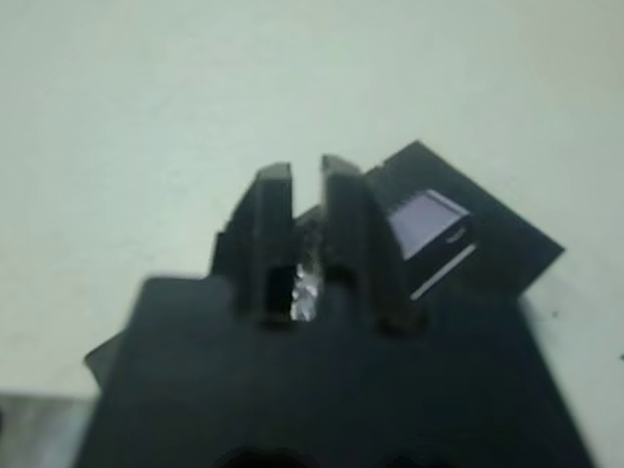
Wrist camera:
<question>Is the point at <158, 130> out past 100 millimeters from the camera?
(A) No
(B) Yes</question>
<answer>B</answer>
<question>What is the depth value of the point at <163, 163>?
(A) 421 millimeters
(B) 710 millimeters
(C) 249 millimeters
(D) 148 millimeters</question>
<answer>D</answer>
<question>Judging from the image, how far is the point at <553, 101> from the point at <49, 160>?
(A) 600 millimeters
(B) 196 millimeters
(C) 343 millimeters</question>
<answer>B</answer>
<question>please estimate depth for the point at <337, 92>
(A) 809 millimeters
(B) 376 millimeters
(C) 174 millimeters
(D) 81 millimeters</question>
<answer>C</answer>
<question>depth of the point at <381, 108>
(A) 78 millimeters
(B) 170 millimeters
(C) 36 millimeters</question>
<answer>B</answer>
